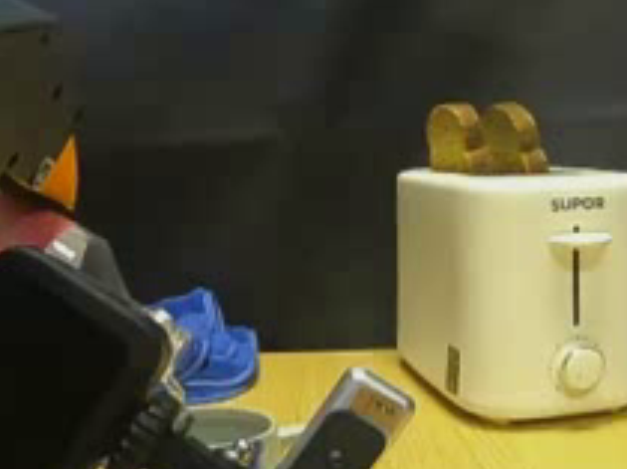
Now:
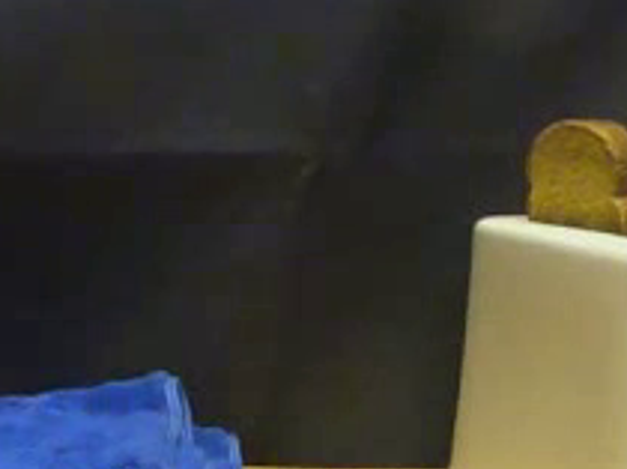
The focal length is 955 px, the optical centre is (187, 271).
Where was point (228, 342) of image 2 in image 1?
[243, 264]
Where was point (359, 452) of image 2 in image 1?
[339, 339]
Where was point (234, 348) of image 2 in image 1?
[248, 268]
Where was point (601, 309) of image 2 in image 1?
[447, 219]
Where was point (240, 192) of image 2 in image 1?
[243, 166]
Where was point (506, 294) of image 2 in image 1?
[412, 220]
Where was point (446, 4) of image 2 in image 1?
[374, 29]
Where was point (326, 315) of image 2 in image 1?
[308, 245]
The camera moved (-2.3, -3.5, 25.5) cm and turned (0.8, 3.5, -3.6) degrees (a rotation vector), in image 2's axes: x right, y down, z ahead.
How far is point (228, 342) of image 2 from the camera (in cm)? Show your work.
Same point in image 1: (243, 264)
Lens distortion: too large to triangulate
Depth ≈ 51.3 cm
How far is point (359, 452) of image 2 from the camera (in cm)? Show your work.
Same point in image 1: (339, 339)
Lens distortion: too large to triangulate
Depth ≈ 52.2 cm
